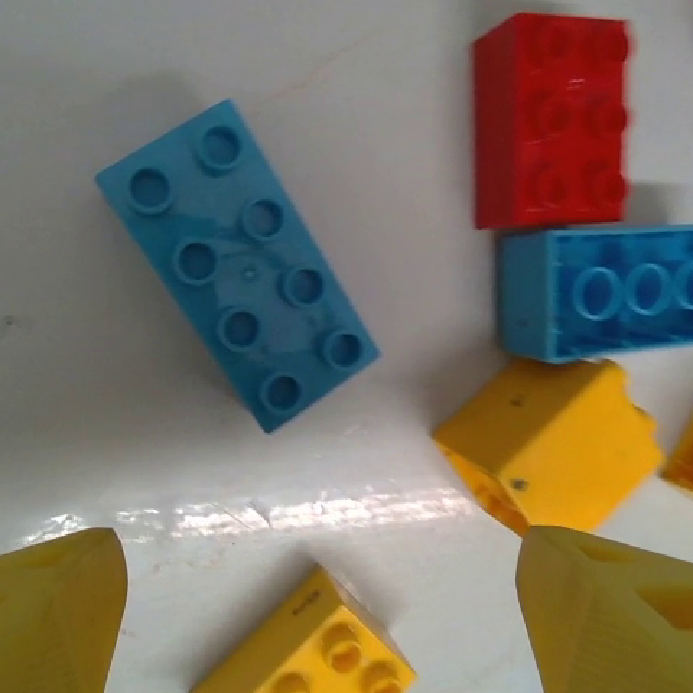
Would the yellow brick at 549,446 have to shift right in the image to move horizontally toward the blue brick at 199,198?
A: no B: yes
A
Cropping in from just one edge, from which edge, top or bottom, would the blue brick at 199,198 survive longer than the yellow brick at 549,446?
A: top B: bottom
B
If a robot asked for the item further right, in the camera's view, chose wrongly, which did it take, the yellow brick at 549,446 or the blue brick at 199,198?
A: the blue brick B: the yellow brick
A
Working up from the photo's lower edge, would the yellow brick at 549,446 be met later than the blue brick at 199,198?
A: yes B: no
B
